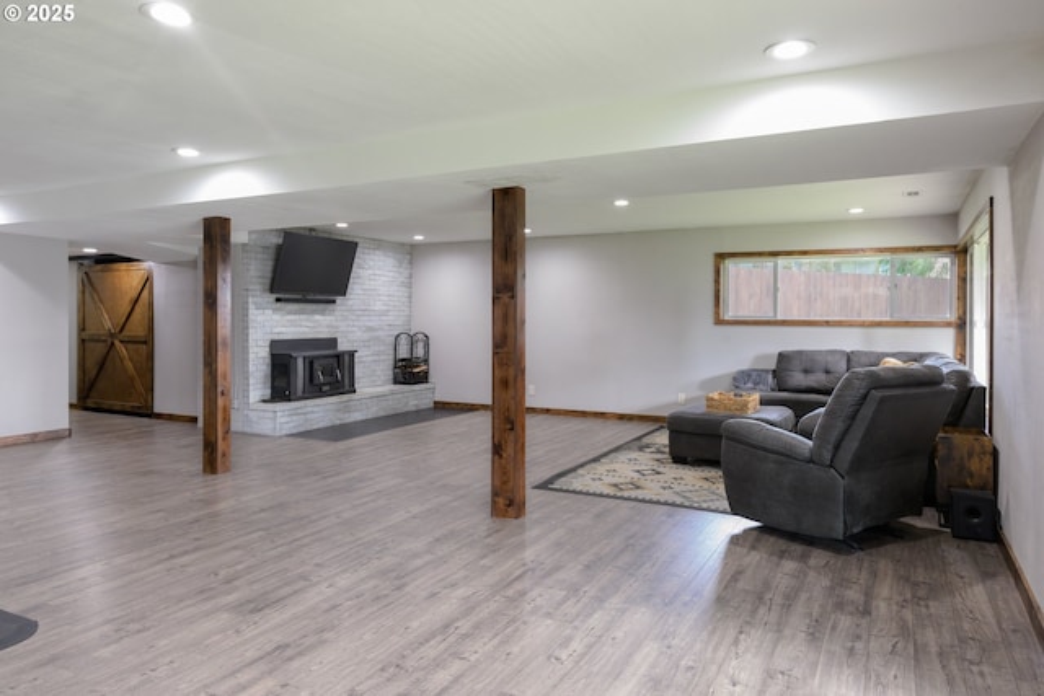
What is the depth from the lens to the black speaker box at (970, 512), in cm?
403.1
